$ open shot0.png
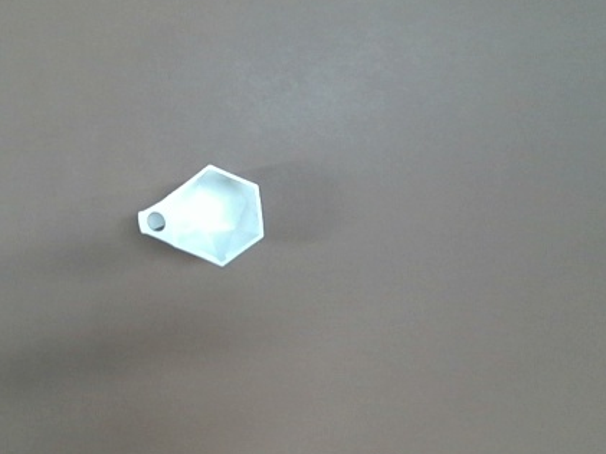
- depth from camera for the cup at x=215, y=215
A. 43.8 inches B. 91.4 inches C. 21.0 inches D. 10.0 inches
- C. 21.0 inches
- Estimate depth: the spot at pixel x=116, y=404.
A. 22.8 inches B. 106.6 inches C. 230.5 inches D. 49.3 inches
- A. 22.8 inches
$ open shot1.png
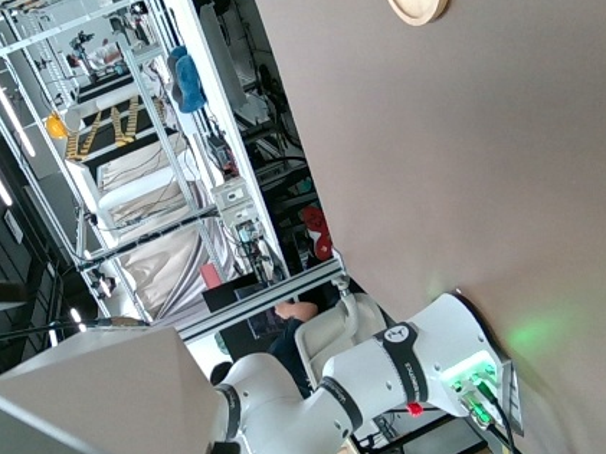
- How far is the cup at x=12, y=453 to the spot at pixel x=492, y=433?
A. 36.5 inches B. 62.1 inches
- A. 36.5 inches
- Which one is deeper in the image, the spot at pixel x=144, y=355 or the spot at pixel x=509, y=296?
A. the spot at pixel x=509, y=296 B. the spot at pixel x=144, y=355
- A. the spot at pixel x=509, y=296
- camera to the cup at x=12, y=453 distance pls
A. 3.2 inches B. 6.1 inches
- B. 6.1 inches
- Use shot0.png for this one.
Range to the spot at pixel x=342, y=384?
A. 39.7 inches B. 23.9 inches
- B. 23.9 inches
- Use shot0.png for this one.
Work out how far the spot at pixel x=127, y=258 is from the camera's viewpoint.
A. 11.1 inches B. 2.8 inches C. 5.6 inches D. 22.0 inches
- D. 22.0 inches
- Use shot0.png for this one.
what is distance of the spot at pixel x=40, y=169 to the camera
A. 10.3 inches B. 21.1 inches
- B. 21.1 inches
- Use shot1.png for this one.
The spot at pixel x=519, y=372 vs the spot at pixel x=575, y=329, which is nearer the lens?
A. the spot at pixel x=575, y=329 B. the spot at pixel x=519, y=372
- A. the spot at pixel x=575, y=329
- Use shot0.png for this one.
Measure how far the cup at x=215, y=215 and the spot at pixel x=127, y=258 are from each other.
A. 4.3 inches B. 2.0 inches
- A. 4.3 inches
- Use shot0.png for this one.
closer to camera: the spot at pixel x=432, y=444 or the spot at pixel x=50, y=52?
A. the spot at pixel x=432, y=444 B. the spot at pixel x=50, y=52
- B. the spot at pixel x=50, y=52
